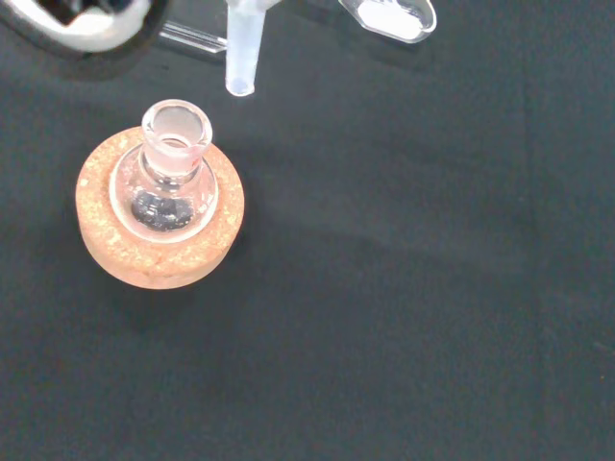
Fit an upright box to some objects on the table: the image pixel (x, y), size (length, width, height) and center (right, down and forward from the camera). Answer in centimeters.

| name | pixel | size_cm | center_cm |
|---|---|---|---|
| clear glass tube | [163, 189] | [4.7, 3.7, 8.9] | [-6.5, -1.8, 26.9] |

